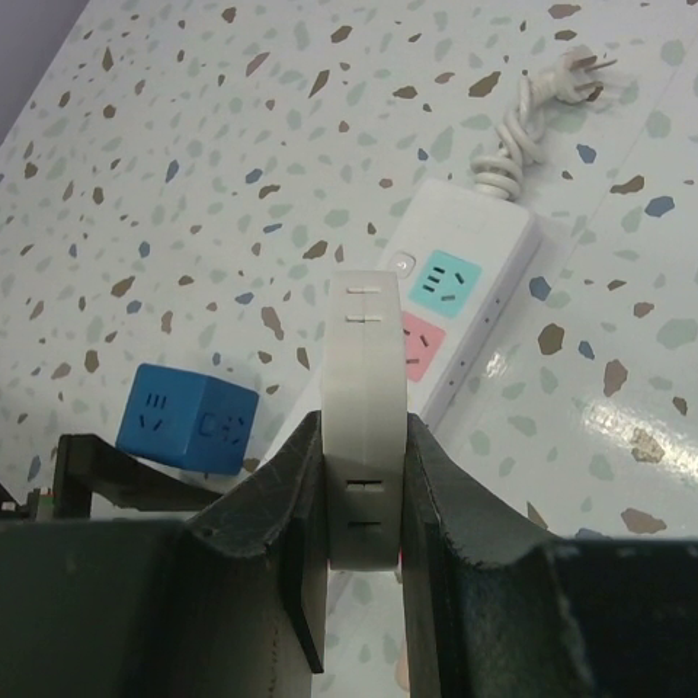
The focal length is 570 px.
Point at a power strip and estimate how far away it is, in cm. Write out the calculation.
Pixel: (461, 247)
Opposite edges: (378, 263), (491, 326)
Apparent size = √((491 − 378)² + (326 − 263)²) = 129 px
Actual size ≈ 8.0 cm
Depth = focal length × actual size ÷ apparent size = 570 × 8.0 ÷ 129 = 35.3 cm
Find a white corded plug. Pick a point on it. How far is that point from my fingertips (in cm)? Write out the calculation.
Where the fingertips would meet: pixel (365, 426), depth ≈ 14.9 cm
White corded plug: pixel (567, 80), depth ≈ 34.5 cm
Forward = object depth − fingertip depth = 34.5 − 14.9 = 19.6 cm
Right of the fingertips ≈ 12.1 cm
Down from the fingertips ≈ -18.7 cm
Total distance = √(forward² + right² + down²) = √(19.6² + 12.1² + (-18.7)²) = 29.7 cm
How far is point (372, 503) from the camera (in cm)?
11.6
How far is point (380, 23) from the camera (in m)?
0.444
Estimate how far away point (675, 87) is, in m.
0.342
